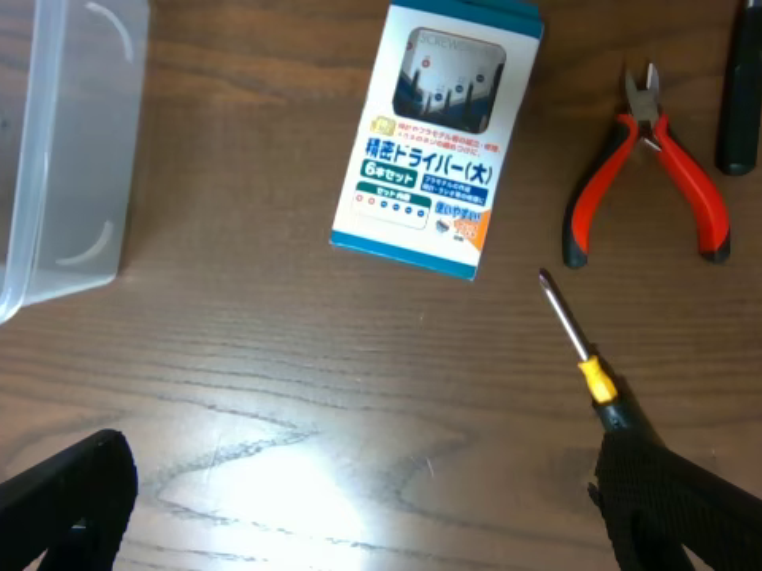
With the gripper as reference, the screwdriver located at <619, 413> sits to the right.
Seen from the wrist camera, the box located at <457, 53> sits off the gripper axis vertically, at 69 millimeters up.
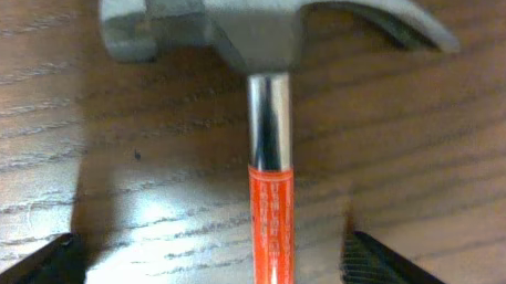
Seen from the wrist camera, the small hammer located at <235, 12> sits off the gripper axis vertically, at 63 millimeters up.
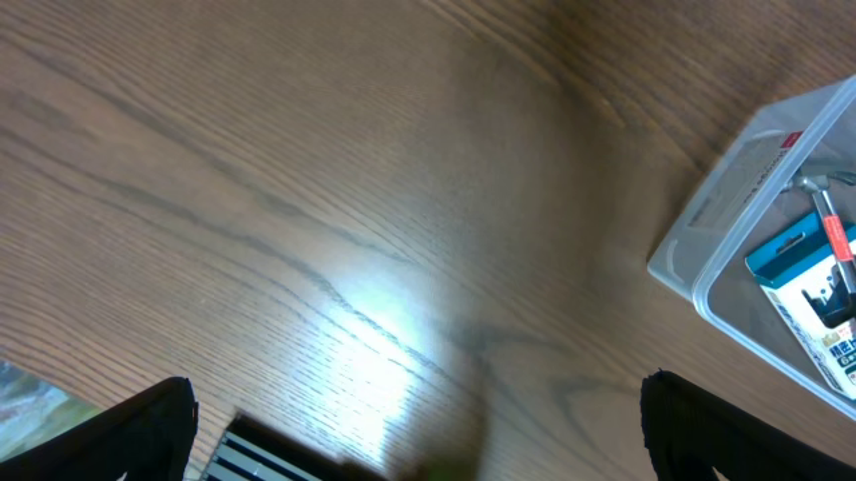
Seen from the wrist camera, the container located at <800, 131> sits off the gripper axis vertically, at 17 millimeters up.
